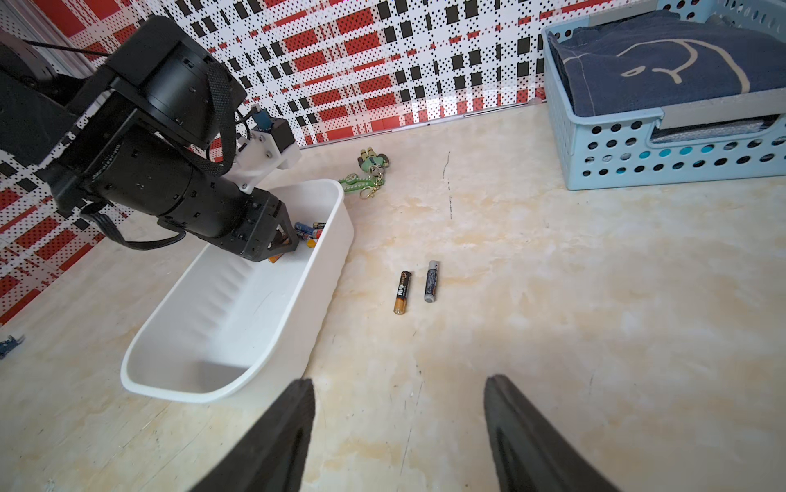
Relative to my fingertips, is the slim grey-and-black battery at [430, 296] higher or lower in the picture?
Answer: higher
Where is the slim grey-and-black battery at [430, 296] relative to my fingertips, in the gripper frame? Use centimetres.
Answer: 3.2 centimetres to the right, then 7.4 centimetres down, then 15.4 centimetres forward
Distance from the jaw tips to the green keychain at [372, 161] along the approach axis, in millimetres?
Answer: 395 millimetres
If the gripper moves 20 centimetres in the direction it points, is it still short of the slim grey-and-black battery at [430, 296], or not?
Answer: no
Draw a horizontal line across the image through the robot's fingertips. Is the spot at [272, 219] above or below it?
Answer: above
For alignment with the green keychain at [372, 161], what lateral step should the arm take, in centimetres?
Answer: 4.1 centimetres to the left
